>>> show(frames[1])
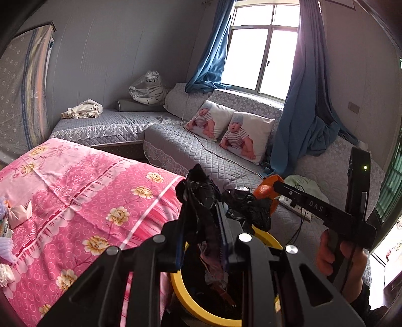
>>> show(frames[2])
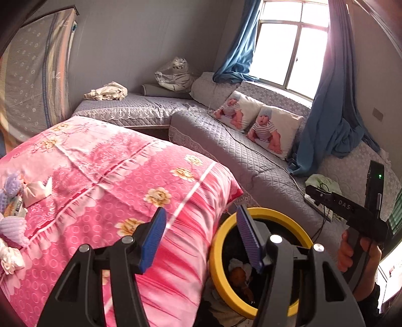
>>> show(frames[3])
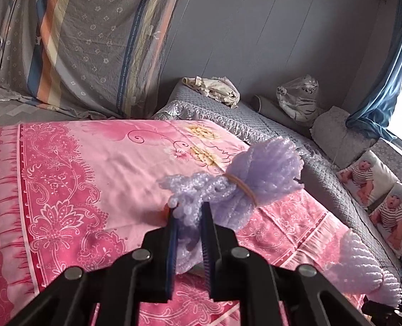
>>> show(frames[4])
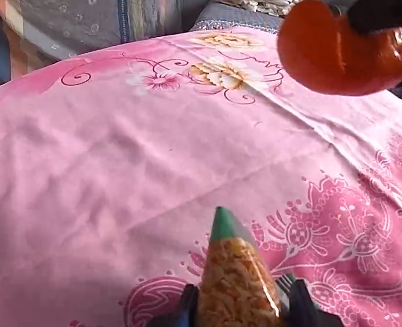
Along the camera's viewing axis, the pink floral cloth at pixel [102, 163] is 0.203 metres out.
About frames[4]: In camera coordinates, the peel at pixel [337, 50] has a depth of 0.095 metres.
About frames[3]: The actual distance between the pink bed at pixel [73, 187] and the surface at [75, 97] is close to 1.702 metres.
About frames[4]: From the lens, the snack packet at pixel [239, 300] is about 0.093 metres away.
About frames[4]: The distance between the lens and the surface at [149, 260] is 0.147 metres.
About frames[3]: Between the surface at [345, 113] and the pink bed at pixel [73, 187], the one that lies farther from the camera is the surface at [345, 113].
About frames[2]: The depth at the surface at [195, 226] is 0.252 metres.
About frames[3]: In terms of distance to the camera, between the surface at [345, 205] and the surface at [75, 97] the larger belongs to the surface at [75, 97].
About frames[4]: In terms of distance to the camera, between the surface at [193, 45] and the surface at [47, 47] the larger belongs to the surface at [47, 47].
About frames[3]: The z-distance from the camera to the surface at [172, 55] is 1.994 metres.
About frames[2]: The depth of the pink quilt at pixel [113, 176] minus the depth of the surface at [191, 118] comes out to -0.921 metres.
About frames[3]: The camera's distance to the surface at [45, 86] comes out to 1.520 metres.
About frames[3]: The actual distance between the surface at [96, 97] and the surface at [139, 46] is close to 0.563 metres.
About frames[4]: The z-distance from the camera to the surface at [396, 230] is 0.168 metres.
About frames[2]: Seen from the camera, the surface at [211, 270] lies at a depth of 0.221 metres.
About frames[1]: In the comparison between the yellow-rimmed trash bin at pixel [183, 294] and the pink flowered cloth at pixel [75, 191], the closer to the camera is the yellow-rimmed trash bin.
